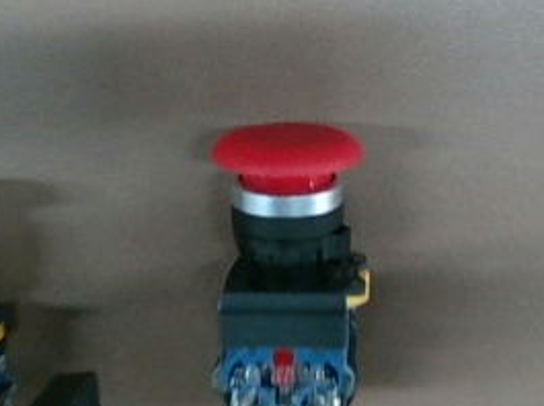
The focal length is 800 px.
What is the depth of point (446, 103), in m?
0.223
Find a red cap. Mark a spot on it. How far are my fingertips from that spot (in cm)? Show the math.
Where the fingertips would meet: at (334, 384), depth ≈ 16.4 cm
Red cap: at (280, 158), depth ≈ 19.4 cm
Forward = object depth − fingertip depth = 19.4 − 16.4 = 3.0 cm
Right of the fingertips ≈ -1.5 cm
Down from the fingertips ≈ -4.4 cm
Total distance = √(forward² + right² + down²) = √(3.0² + (-1.5)² + (-4.4)²) = 5.5 cm
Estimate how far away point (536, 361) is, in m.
0.233
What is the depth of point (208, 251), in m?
0.227
